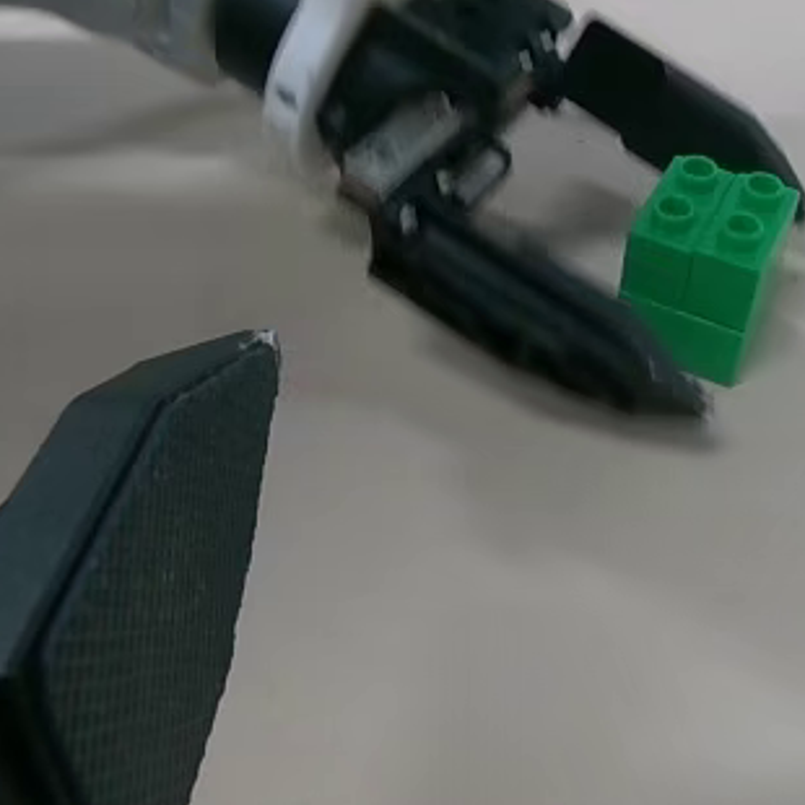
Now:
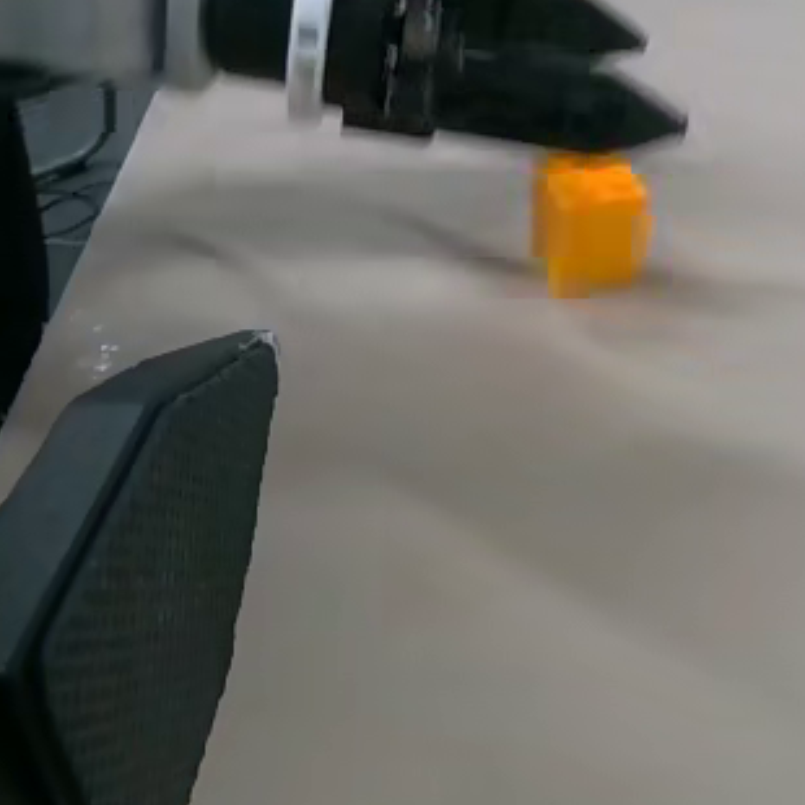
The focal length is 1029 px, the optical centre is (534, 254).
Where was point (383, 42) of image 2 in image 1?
moved
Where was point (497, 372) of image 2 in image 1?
hidden
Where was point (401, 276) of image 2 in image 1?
hidden
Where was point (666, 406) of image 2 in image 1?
hidden
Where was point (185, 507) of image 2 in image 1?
on the gripper
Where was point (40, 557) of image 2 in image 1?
on the gripper
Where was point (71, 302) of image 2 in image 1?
out of view
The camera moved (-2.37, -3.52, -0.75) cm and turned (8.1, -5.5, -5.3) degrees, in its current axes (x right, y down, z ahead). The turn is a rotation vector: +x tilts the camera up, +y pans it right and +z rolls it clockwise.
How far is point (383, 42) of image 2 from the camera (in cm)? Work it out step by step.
In image 1: it moved, so can't triangulate
Depth ≈ 29.7 cm
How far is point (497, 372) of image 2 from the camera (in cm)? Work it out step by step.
In image 1: hidden, so can't triangulate
Depth ≈ 30.7 cm
